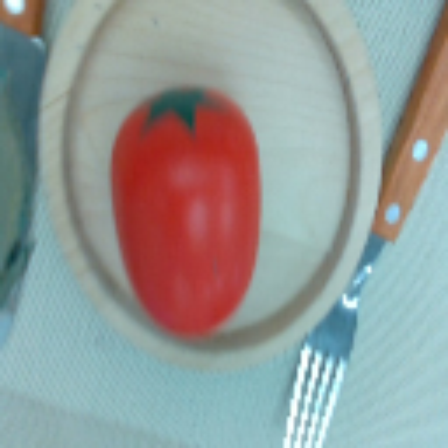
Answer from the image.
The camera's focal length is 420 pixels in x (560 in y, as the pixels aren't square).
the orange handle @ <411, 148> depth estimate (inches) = 7.4
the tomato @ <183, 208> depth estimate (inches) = 5.9
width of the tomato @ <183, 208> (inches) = 2.1
